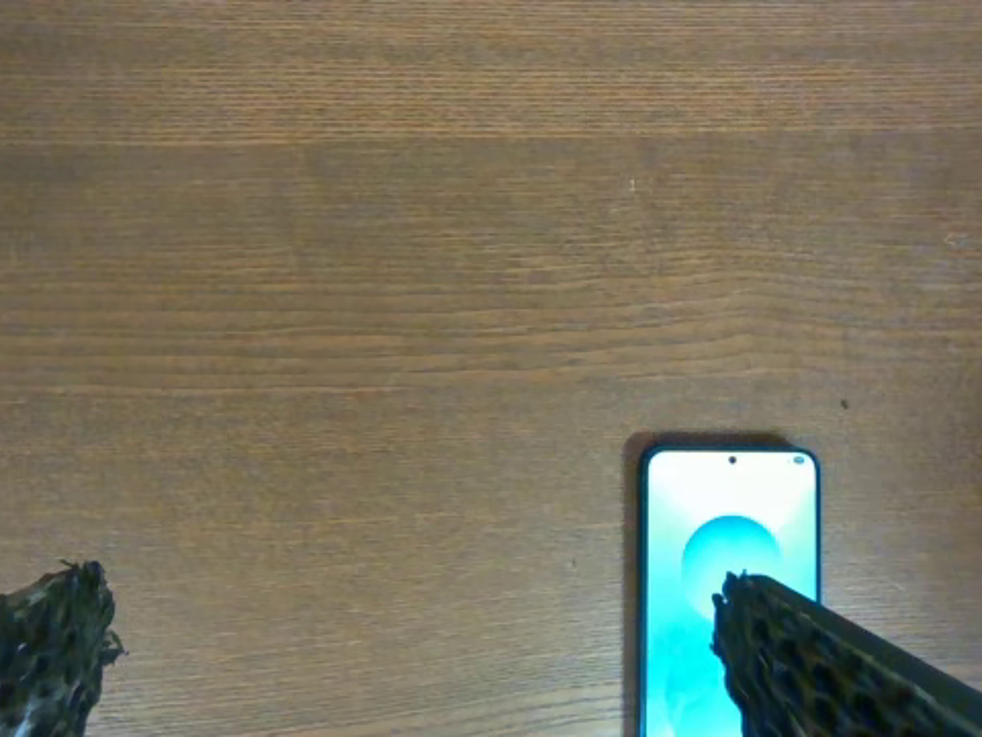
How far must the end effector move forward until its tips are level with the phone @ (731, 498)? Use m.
0.155m
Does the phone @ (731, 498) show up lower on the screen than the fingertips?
no
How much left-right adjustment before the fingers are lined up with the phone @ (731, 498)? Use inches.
5.1in right
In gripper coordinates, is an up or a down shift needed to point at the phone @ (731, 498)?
down
